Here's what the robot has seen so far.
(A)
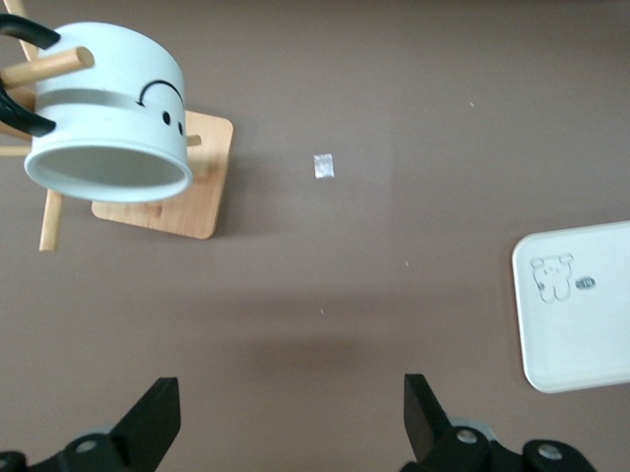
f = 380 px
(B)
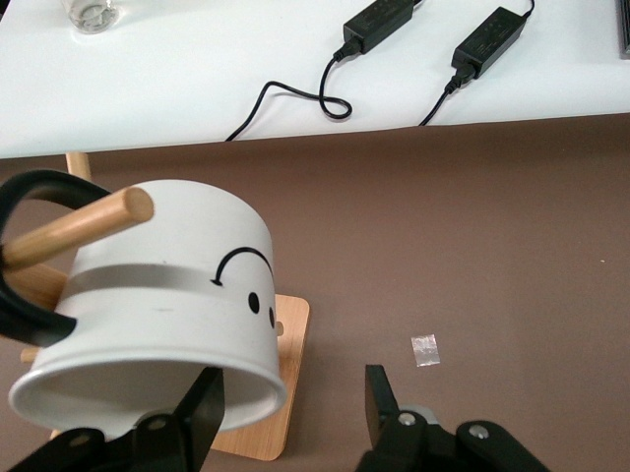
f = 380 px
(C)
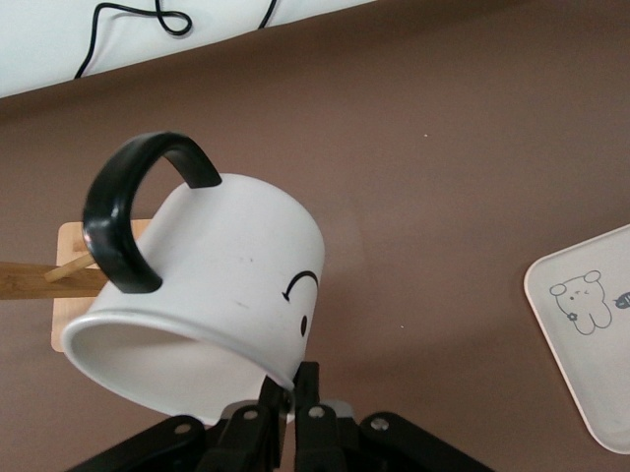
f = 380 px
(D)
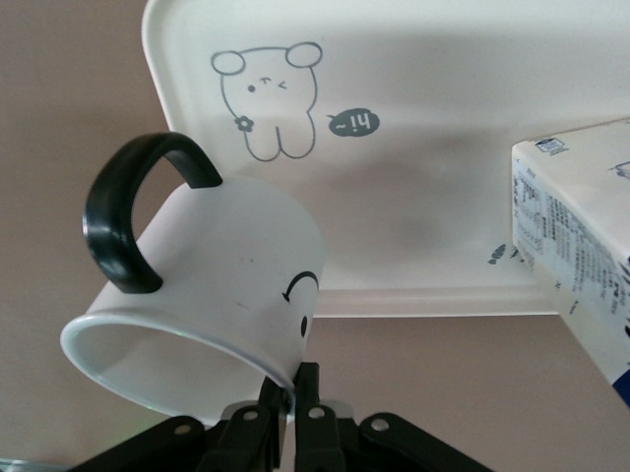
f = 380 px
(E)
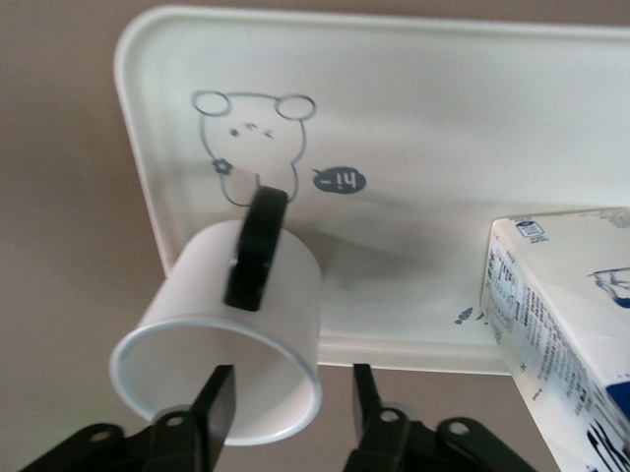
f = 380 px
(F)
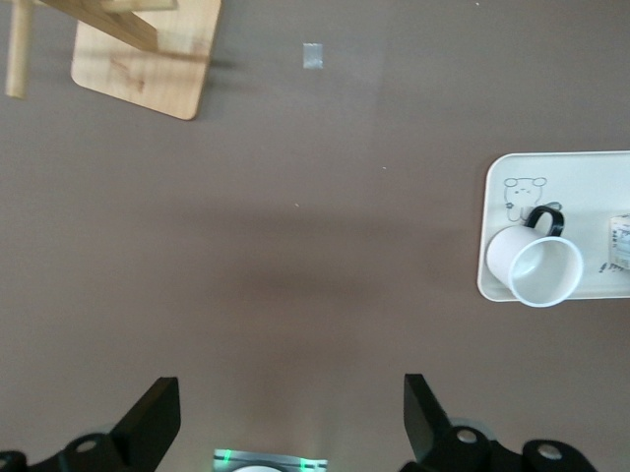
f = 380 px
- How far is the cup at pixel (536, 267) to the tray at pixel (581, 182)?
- approximately 135 millimetres
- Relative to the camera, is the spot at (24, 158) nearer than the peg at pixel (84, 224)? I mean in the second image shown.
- no
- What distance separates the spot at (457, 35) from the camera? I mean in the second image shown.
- approximately 565 millimetres
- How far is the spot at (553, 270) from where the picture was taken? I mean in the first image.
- approximately 521 millimetres
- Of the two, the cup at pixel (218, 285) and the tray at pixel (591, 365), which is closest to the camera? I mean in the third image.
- the cup
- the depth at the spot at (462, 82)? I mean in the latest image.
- approximately 498 millimetres
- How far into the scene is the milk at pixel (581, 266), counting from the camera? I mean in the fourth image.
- approximately 167 millimetres
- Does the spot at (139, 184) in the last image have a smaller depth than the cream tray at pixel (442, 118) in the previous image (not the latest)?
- no
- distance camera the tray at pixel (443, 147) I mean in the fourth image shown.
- approximately 217 millimetres
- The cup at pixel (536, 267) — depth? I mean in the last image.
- approximately 568 millimetres
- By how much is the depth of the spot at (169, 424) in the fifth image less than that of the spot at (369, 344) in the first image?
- 406 millimetres
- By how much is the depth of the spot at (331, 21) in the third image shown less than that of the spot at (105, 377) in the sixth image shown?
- 110 millimetres
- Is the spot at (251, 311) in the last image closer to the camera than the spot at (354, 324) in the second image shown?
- no
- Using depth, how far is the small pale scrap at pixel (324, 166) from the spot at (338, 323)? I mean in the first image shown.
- approximately 211 millimetres
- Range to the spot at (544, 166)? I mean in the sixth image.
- approximately 527 millimetres
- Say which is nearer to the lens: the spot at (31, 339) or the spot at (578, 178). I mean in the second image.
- the spot at (31, 339)
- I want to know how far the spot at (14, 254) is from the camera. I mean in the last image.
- approximately 552 millimetres
